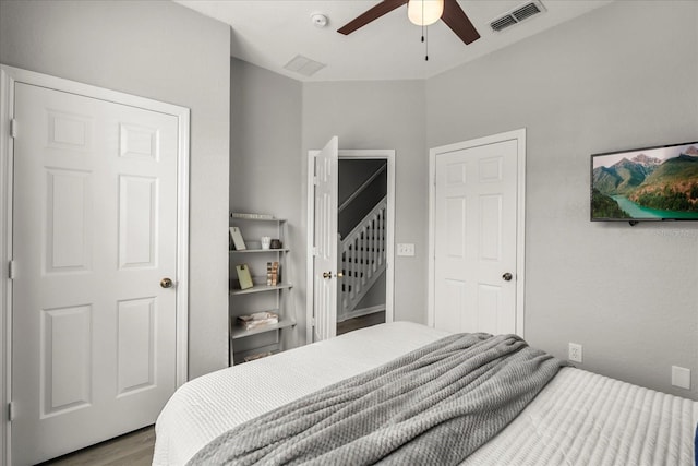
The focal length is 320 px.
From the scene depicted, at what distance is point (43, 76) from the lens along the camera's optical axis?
1718mm

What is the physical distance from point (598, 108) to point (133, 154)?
3.08 metres

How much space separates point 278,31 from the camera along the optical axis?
2.46 m

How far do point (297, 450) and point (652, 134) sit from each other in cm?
259

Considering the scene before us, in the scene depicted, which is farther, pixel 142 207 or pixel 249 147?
pixel 249 147

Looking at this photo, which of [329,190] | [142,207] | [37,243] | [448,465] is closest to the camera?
[448,465]

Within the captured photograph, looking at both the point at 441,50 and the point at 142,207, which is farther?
the point at 441,50

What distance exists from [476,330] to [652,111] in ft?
6.57

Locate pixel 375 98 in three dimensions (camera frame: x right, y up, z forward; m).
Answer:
(0.27, 1.35, 3.24)

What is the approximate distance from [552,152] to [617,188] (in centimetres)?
52

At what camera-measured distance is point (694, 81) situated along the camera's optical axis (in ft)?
6.07

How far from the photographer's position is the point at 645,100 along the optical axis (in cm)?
201

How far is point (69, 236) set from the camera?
5.95ft

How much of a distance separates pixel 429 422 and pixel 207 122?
2.30 m

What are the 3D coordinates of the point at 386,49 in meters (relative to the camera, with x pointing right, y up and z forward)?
(0.32, 1.55, 2.72)

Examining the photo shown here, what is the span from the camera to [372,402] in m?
1.09

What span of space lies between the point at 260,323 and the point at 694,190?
3055 mm

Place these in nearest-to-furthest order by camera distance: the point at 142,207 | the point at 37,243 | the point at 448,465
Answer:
the point at 448,465 < the point at 37,243 < the point at 142,207

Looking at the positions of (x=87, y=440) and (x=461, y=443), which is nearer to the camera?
(x=461, y=443)

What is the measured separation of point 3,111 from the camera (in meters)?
1.62

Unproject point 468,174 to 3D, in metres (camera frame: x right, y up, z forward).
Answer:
(1.08, 0.53, 2.92)

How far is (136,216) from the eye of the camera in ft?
6.64

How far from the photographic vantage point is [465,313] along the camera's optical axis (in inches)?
116
